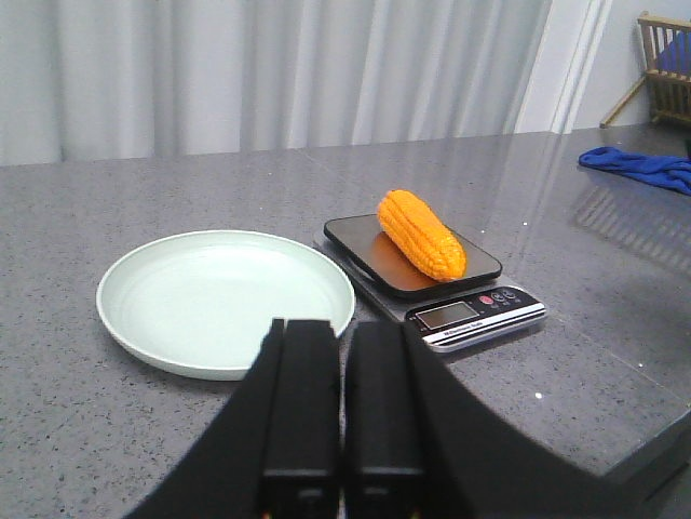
how about the point at 134,501, is it farther than 14 centimeters from the camera
1) Yes
2) No
Answer: 1
Estimate how far the point at 642,116 lies from the point at 335,354 in the physical scene.
1) 100.0 centimeters
2) 152.2 centimeters
Answer: 2
Tell me the distance from the viewpoint to the point at 141,385.
1) 35.4 centimeters
2) 156.5 centimeters
3) 329.0 centimeters
4) 74.4 centimeters
Answer: 1
Which has the larger depth value, the point at 442,455 or the point at 335,354?
1) the point at 442,455
2) the point at 335,354
Answer: 2
How much more remote from the camera is the point at 642,116 than the point at 478,417?
1) 43.1 centimeters
2) 62.2 centimeters
3) 129.8 centimeters
4) 89.9 centimeters
Answer: 3
